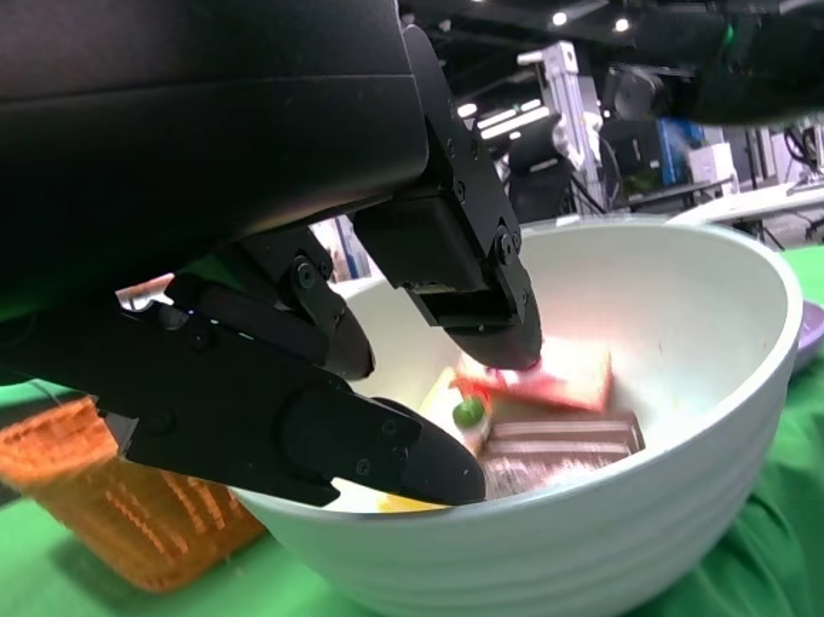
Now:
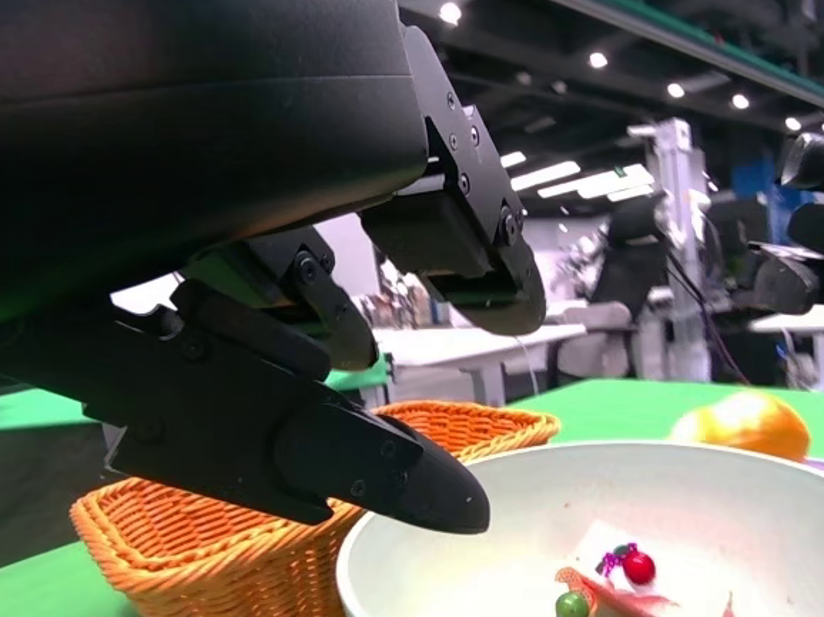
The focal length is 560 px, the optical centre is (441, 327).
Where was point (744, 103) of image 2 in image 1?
[625, 26]
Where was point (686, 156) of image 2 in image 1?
[575, 77]
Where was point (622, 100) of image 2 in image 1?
[509, 34]
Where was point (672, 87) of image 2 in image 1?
[556, 16]
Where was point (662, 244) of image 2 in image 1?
[563, 166]
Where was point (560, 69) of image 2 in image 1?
[445, 5]
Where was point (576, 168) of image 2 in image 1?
[474, 109]
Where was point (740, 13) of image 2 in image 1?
out of view
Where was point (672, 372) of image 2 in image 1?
hidden
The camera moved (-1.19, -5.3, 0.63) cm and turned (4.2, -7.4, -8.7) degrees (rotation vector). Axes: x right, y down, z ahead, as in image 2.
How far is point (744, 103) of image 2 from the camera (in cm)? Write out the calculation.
In image 1: (625, 26)
Lens distortion: small
Corrected for the turn = (625, 26) rotated by (-4.2, 7.4, 8.7) degrees = (743, 99)
Disparity in y = 99 - 103 = -4 px, too small to triangulate
Depth by eye: about 534.4 cm
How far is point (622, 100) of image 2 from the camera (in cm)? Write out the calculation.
In image 1: (509, 34)
Lens distortion: small
Corrected for the turn = (509, 34) rotated by (-4.2, 7.4, 8.7) degrees = (621, 96)
Disparity in y = 96 - 100 = -4 px, too small to triangulate
Depth by eye: about 542.8 cm
